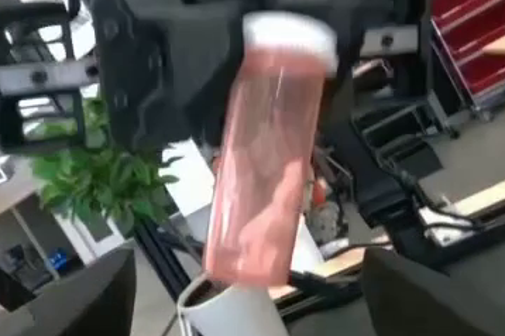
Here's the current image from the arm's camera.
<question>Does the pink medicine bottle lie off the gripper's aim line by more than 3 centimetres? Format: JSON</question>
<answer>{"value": true}</answer>
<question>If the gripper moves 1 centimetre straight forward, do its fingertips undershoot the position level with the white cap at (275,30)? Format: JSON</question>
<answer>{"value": true}</answer>
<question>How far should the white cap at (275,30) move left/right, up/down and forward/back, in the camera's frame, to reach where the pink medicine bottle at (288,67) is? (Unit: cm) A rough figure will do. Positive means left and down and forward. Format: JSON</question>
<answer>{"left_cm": 0, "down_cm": 1, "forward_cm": 0}</answer>
